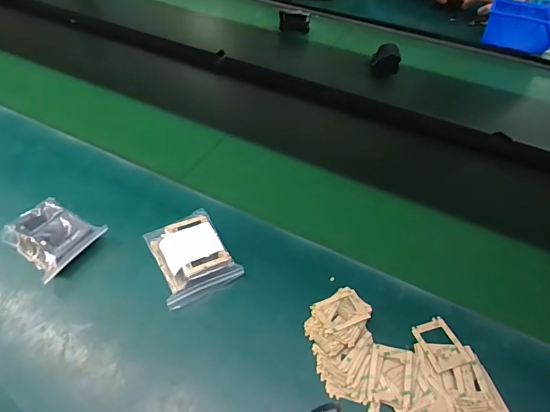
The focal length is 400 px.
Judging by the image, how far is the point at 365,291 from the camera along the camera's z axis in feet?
1.527

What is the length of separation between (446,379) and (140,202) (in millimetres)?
423

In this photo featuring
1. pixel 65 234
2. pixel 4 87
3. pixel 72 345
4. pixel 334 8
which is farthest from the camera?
pixel 334 8

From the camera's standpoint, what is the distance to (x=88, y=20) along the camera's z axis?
2.994 ft

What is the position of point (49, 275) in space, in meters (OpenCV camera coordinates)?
(-0.264, 0.081, 0.476)

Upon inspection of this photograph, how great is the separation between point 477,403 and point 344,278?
0.177 meters

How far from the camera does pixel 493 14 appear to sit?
0.833 meters

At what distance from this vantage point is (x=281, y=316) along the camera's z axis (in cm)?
45.0

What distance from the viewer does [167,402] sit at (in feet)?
1.303

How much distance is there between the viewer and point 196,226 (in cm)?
50.4

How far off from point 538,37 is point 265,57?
610mm

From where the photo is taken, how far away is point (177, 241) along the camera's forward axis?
1.610 ft

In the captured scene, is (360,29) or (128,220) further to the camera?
(360,29)

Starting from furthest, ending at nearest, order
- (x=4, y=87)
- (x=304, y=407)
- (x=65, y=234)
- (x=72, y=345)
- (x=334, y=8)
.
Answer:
(x=334, y=8) > (x=4, y=87) > (x=65, y=234) > (x=72, y=345) > (x=304, y=407)

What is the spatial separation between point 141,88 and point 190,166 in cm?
83.7

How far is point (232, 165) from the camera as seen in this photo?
0.604 m

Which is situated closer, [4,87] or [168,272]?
[168,272]

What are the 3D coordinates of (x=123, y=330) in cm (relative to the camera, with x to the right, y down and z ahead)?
(-16.7, 13.7, 45.0)

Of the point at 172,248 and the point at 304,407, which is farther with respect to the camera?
the point at 172,248

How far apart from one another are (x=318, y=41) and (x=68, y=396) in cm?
79.7

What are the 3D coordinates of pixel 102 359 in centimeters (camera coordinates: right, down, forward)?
(-18.0, 16.0, 43.0)

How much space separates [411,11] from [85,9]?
1025mm

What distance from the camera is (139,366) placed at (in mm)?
422
